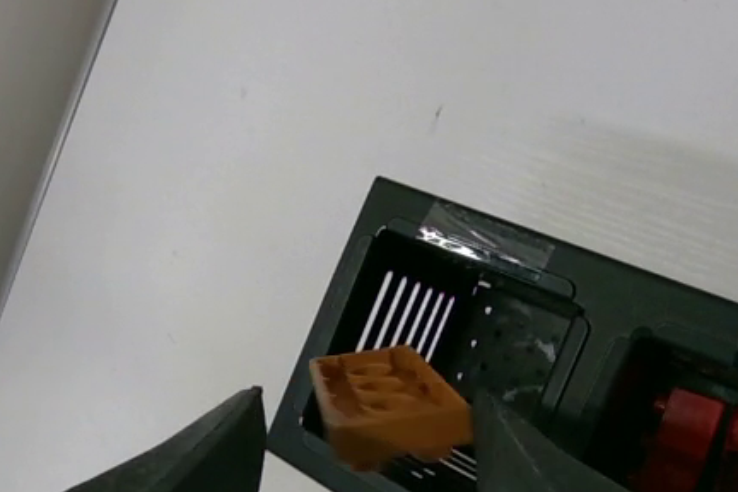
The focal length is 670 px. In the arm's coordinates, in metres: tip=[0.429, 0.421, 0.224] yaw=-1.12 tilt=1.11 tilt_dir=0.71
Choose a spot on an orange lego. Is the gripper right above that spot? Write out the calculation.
Orange lego: at (386, 405)
Spot straight below the gripper: (366, 409)
Offset right in the picture ≈ 0.002 m
Offset up in the picture ≈ 0.001 m
Picture right, in the arm's axes = (cos(yaw), sin(yaw)) = (cos(-1.12), sin(-1.12)) = (0.436, -0.900)
Picture up, in the arm's axes = (-sin(yaw), cos(yaw)) = (0.900, 0.436)
Move = offset right × picture right + offset up × picture up = 0.002 × (0.436, -0.900) + 0.001 × (0.900, 0.436) = (0.002, -0.001) m
Goal = tip + move = (0.429, 0.421) + (0.002, -0.001) = (0.431, 0.420) m
Length of the move = √(0.002² + (-0.001)²) = 0.002 m
Lined up (within 0.02 m)? 0.002 < 0.02, so yes
